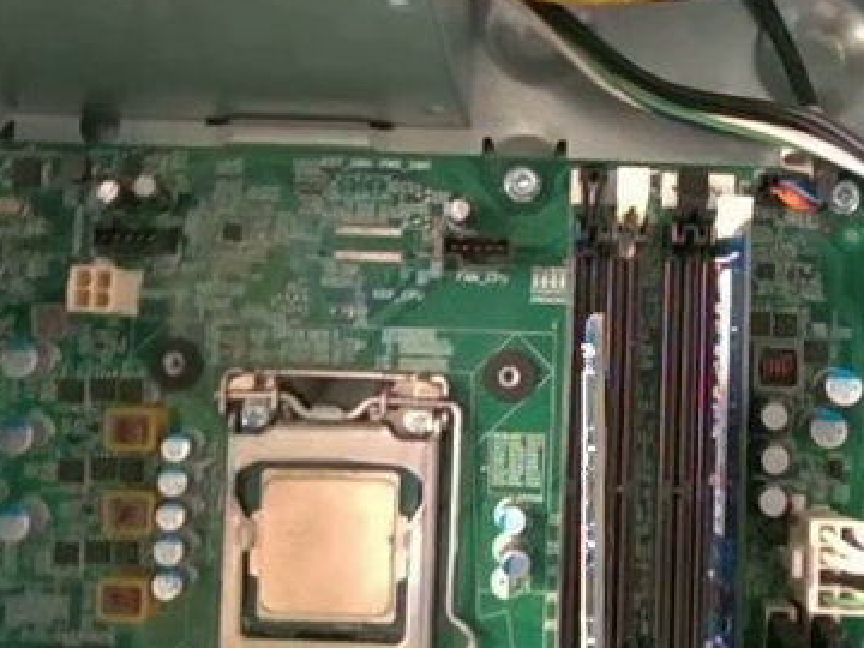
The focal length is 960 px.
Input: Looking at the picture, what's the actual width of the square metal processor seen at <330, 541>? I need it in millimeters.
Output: Something like 33 millimeters.
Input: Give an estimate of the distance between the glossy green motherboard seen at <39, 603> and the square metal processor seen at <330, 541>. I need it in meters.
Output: 0.068 meters
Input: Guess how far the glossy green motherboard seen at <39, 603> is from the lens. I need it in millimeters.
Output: Close to 211 millimeters.
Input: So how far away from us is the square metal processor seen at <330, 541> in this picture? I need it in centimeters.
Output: About 20.6 centimeters from the camera.
